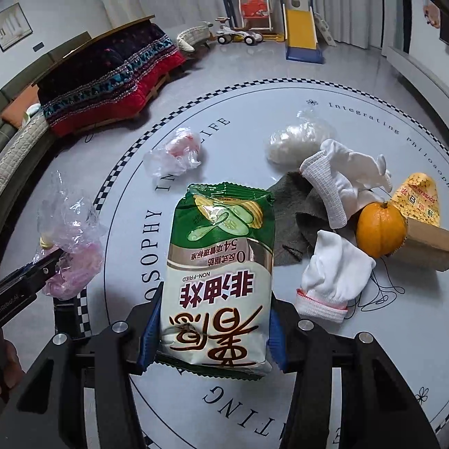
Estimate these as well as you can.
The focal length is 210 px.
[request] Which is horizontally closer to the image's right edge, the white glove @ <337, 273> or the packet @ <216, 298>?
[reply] The white glove.
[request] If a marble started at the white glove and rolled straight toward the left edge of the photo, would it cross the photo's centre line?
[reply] Yes.
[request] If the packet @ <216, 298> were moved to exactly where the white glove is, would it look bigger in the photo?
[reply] No.
